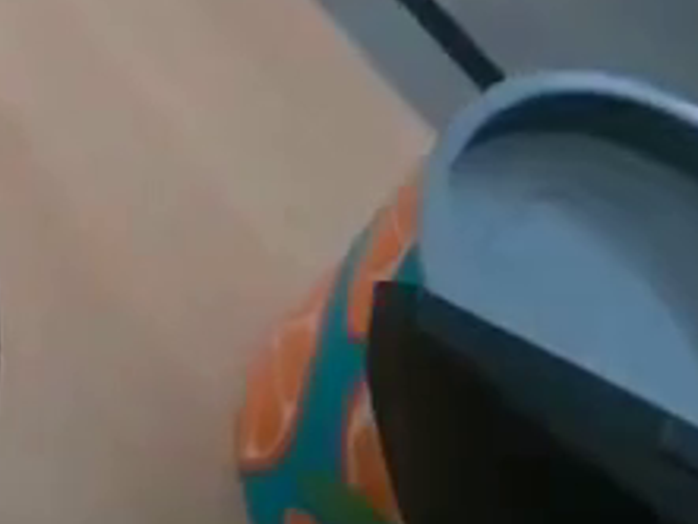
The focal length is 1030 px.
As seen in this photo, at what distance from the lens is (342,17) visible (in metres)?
1.780

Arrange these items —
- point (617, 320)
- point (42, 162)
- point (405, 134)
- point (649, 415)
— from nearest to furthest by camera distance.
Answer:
point (649, 415) < point (617, 320) < point (42, 162) < point (405, 134)

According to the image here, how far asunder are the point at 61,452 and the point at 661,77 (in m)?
2.052

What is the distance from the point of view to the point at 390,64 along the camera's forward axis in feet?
5.796

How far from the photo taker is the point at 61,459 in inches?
5.60

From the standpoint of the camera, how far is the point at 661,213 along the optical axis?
0.145 m

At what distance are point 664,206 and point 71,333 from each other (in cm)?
8.4

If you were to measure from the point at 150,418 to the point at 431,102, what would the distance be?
1.643 m

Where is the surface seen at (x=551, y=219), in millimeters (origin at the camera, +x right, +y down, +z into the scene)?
(24, -6, 134)

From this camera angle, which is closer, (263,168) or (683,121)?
(683,121)

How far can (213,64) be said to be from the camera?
193mm

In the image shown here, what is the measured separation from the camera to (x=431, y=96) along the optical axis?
5.794 feet

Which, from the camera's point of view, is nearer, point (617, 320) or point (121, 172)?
point (617, 320)

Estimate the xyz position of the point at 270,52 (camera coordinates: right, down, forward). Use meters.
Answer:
(-0.015, -0.041, 0.200)

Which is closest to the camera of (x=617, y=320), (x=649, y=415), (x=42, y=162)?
(x=649, y=415)

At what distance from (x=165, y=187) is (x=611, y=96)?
0.235 feet

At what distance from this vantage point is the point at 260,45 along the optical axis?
200mm

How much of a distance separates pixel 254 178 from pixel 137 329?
0.039 meters

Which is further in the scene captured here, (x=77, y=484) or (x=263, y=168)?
(x=263, y=168)

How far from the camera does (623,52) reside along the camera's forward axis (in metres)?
2.065

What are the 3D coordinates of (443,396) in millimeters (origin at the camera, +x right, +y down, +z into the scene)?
(7, 11, 94)

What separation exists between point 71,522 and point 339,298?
4.8cm

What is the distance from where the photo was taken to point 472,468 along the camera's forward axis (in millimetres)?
90
